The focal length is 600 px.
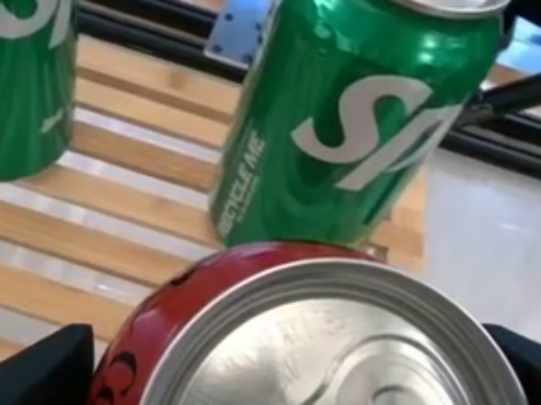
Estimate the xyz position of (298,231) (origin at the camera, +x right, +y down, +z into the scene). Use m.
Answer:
(0.009, 0.010, 0.205)

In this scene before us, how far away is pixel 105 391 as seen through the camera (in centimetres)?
8.5

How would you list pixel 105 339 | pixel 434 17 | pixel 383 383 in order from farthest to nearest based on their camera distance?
1. pixel 105 339
2. pixel 434 17
3. pixel 383 383

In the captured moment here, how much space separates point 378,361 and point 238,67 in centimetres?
49.4

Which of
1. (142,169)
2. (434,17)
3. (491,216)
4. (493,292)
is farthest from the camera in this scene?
(491,216)

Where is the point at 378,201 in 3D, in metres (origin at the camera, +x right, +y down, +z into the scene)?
(0.034, 0.000, 0.201)

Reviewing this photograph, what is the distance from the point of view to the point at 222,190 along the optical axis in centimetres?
22.4

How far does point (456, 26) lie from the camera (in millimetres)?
153

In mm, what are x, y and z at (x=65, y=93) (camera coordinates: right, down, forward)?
(-75, -40, 215)

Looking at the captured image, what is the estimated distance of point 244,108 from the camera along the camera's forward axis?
0.19 meters

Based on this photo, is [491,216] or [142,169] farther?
[491,216]

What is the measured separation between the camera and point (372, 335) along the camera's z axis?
0.08 meters

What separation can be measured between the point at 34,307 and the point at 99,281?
1.04 inches

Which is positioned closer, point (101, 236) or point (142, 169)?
point (101, 236)

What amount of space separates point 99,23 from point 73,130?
0.34 m

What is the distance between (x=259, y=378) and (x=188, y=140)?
0.20 metres

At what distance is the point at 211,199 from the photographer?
24.0 centimetres

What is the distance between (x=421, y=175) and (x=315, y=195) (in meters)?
0.12

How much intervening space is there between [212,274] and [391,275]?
0.084ft

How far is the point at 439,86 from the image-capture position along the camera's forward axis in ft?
0.53

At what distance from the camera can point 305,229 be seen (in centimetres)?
20.5

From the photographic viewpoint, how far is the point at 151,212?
23.7cm

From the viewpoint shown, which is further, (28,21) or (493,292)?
(493,292)
